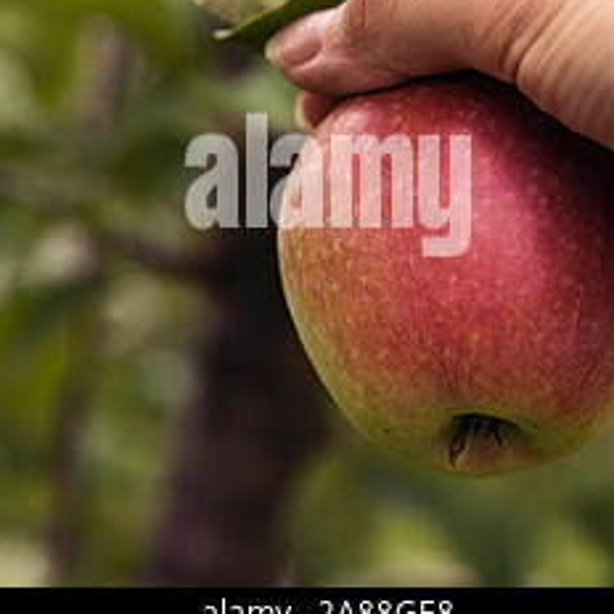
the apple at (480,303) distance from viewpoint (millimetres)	358
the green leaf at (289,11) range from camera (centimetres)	39.1
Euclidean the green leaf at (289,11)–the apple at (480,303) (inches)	3.0
